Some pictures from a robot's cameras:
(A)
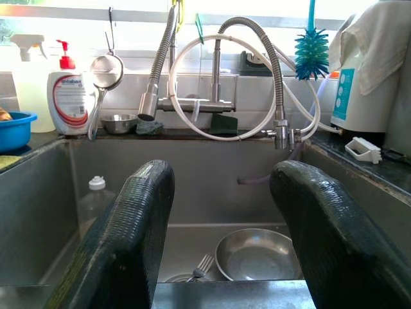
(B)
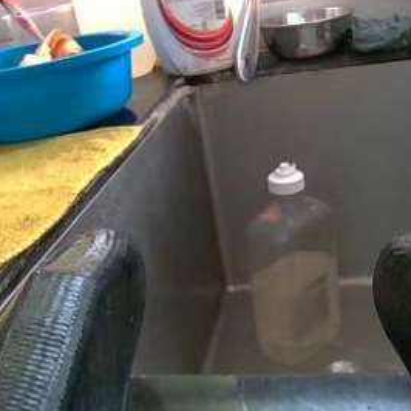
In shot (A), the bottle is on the left.
